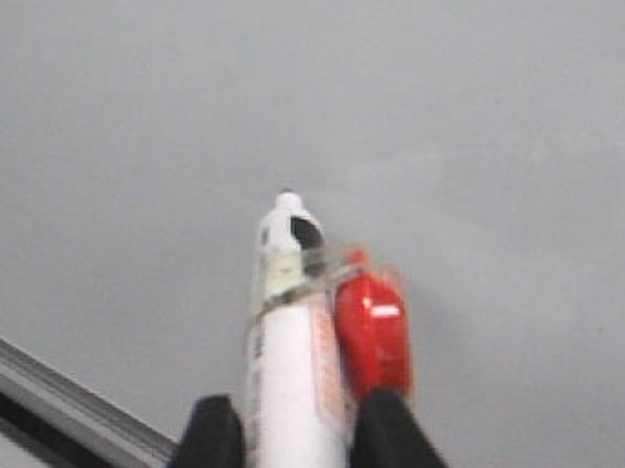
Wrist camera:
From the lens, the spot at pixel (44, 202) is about 28.6 cm away.
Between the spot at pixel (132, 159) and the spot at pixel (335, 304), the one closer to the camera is the spot at pixel (335, 304).
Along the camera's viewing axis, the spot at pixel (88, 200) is 27.2 cm out.
